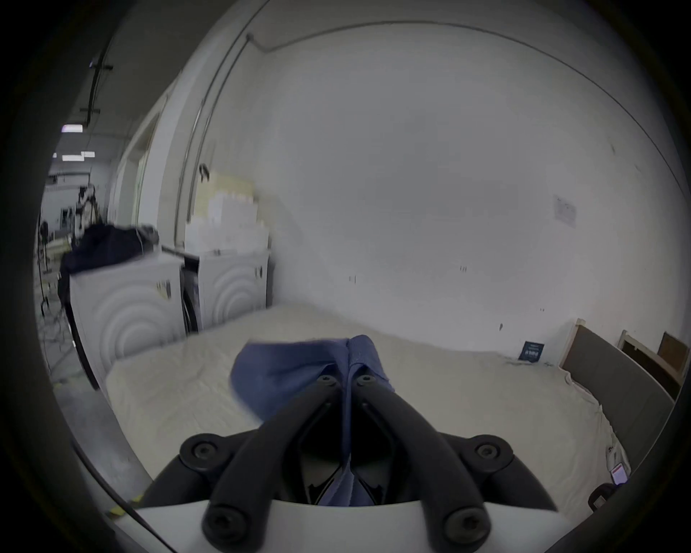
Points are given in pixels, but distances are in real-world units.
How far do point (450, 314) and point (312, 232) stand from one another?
40.00 inches

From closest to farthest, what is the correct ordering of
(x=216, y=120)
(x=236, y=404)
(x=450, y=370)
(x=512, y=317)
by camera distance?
1. (x=236, y=404)
2. (x=450, y=370)
3. (x=512, y=317)
4. (x=216, y=120)

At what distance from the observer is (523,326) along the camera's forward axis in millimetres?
918

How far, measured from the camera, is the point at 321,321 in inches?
46.77

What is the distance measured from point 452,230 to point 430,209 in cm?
17.1

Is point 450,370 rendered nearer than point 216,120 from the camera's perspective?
Yes

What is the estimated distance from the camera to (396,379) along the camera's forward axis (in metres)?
0.734

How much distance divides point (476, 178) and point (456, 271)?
0.560 meters

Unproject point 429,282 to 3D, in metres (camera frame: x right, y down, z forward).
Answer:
(0.480, 0.028, 1.110)

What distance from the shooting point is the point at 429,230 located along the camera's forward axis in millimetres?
1074

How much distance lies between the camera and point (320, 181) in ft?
4.149

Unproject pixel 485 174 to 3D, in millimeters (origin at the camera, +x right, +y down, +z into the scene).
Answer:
(798, -589, 895)

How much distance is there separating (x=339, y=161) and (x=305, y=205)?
0.379 metres

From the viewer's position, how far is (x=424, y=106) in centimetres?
93.0

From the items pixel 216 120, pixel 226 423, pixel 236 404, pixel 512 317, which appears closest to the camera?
pixel 226 423

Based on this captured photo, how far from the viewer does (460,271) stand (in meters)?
1.039

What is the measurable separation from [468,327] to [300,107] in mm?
1975

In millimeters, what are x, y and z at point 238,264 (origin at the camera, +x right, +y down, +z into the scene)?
(-634, -73, 1088)

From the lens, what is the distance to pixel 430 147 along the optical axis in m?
0.982

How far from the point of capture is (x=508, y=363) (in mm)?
859

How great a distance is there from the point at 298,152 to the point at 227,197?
0.654 m

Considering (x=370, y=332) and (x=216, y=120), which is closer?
(x=370, y=332)

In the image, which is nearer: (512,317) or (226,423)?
(226,423)
